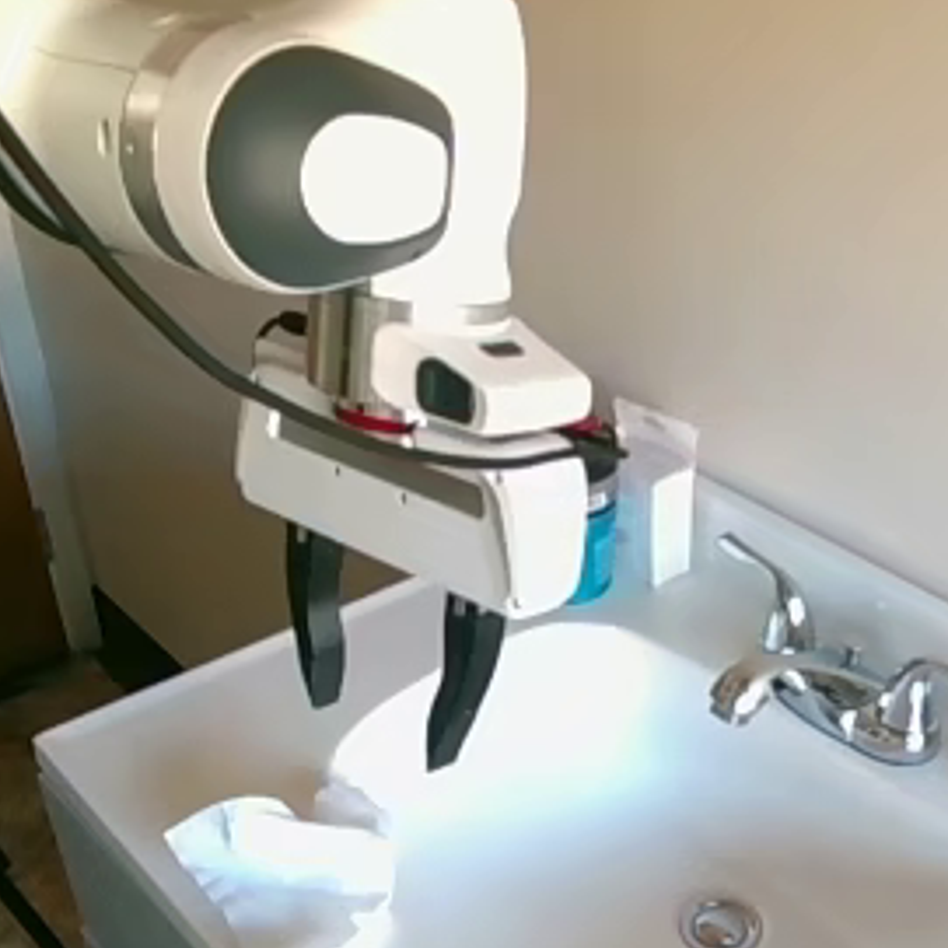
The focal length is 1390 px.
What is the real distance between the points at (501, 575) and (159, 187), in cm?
20.0
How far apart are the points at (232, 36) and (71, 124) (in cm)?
7.1
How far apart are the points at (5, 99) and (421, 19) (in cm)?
15.6
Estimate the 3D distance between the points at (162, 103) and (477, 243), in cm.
13.9
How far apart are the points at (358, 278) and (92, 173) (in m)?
0.101
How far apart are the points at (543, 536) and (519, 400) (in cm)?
5.8
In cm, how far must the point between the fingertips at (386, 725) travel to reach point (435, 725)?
5.1
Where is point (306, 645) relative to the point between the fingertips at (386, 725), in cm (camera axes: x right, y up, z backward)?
-4.2, 4.0, -0.7
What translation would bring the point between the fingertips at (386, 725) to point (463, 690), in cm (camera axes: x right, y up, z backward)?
4.5, 2.0, 4.7
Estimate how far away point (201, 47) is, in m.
0.483
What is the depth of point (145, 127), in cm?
48.4
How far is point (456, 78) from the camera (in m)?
0.542
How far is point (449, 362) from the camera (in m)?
0.568
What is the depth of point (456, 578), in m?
0.610
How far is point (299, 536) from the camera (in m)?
0.682
